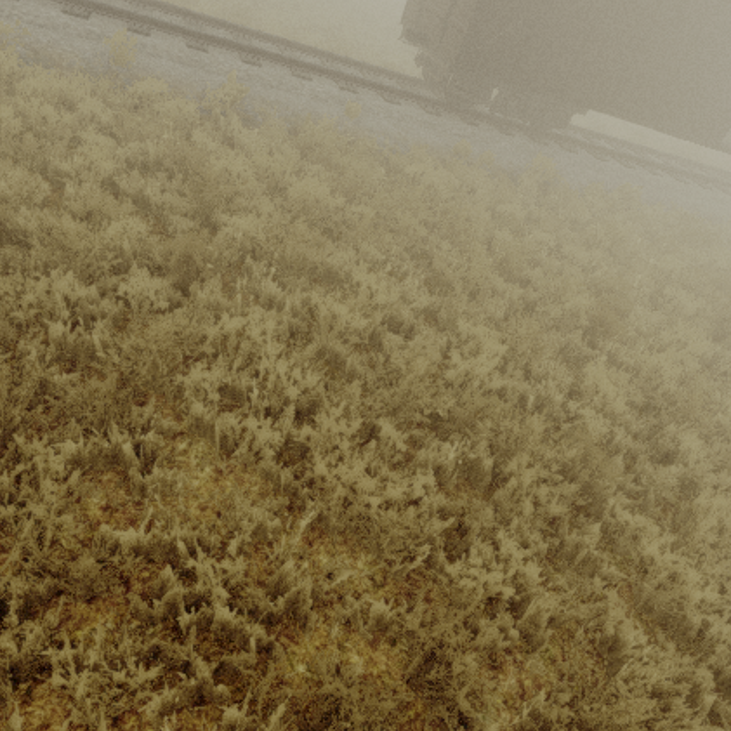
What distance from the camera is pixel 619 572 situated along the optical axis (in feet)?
14.1

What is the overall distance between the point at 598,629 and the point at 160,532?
325 cm

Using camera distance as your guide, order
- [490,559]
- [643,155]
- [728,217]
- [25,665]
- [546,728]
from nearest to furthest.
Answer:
[25,665], [546,728], [490,559], [728,217], [643,155]

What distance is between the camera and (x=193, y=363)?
4618 millimetres

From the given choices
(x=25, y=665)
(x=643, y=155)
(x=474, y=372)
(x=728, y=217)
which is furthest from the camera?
(x=643, y=155)

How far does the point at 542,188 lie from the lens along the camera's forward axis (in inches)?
464

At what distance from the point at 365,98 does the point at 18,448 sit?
9.84 metres

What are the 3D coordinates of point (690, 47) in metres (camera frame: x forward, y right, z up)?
(11.83, 7.11, 6.97)

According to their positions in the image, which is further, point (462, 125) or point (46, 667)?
point (462, 125)

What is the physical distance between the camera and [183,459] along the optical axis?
4.24m

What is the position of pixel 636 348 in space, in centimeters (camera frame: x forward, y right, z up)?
(752, 371, 25)

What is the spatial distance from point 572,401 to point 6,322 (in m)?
5.04

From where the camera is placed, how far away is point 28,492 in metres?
3.47

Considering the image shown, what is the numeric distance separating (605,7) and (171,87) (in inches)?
336

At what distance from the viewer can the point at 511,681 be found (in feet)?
12.2

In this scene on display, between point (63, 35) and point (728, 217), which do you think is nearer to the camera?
point (63, 35)

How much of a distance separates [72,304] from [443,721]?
4184mm

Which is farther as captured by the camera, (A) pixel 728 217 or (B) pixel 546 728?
(A) pixel 728 217

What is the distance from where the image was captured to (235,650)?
3361mm

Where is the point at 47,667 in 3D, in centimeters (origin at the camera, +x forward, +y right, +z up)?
(288, -160, -152)

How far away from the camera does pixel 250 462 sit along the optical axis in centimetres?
433

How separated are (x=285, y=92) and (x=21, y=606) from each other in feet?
31.8

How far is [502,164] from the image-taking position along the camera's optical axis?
11659 mm
